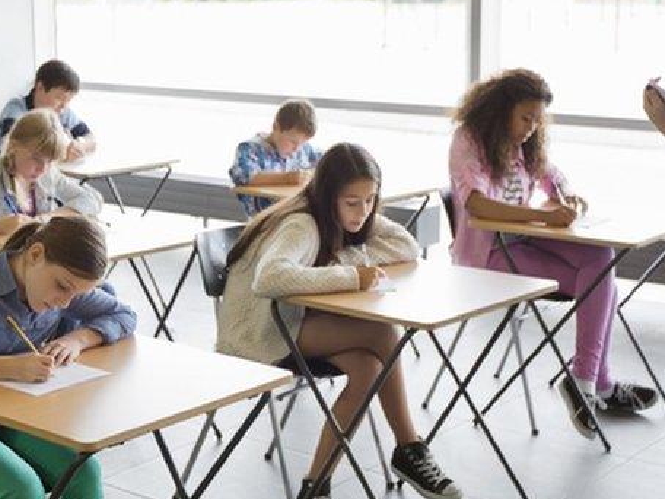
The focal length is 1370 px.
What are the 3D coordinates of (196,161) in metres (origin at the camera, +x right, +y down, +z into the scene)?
(-0.81, -0.53, 8.14)

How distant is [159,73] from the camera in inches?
322

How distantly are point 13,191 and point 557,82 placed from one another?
120 inches

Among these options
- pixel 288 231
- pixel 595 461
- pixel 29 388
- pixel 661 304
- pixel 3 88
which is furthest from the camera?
pixel 3 88

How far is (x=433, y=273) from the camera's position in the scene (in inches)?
147

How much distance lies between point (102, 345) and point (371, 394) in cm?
82

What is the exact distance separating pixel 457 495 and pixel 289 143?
2.06 meters

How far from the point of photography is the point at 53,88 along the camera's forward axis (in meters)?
6.03

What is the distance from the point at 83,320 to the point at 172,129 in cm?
533

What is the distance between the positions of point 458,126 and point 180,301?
7.02 ft

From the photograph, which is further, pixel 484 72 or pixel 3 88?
pixel 3 88

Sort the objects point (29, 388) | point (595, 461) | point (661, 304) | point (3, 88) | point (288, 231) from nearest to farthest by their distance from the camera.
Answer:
1. point (29, 388)
2. point (288, 231)
3. point (595, 461)
4. point (661, 304)
5. point (3, 88)

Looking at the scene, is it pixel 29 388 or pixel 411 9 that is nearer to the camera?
pixel 29 388

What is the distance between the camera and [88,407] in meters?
2.50

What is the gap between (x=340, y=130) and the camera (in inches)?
290

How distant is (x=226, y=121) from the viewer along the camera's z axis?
7.88 metres

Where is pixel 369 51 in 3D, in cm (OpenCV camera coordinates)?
(19, -103, 723)

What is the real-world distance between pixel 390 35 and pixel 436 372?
99.7 inches

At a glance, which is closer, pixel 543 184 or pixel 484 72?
pixel 543 184

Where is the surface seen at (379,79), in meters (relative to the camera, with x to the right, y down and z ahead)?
(0.24, -0.88, 7.16)

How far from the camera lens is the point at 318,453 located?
3.64m

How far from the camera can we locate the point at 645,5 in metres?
6.31

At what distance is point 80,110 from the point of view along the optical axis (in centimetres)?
874
